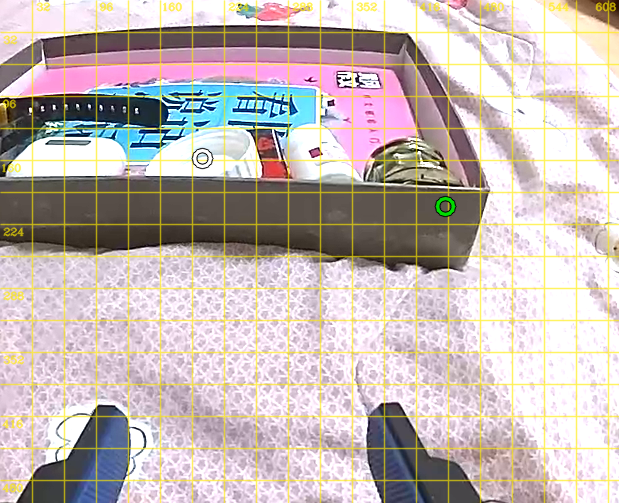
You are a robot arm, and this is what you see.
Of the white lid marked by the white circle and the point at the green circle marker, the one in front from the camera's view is the point at the green circle marker.
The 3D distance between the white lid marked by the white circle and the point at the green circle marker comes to 11.1 cm.
